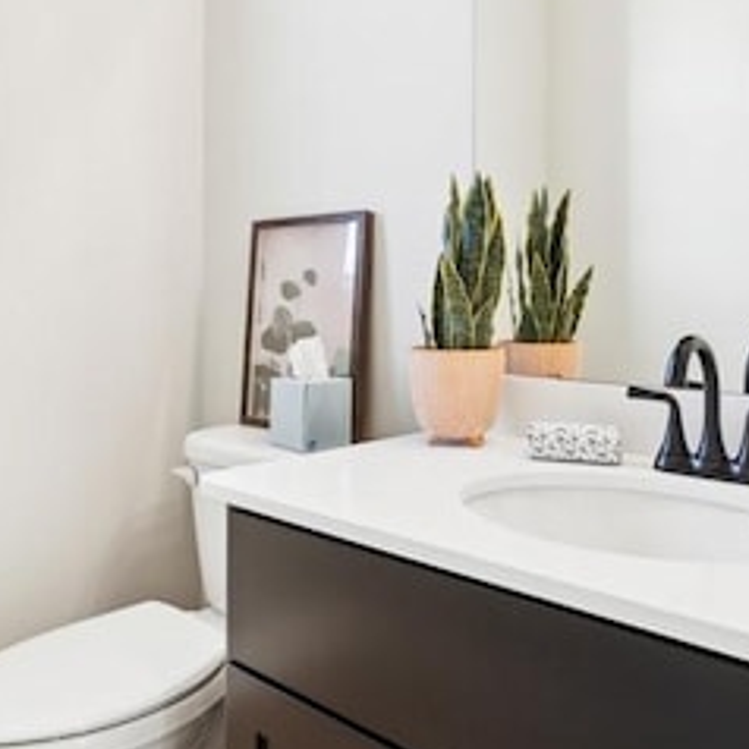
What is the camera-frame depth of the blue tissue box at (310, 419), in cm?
160.8
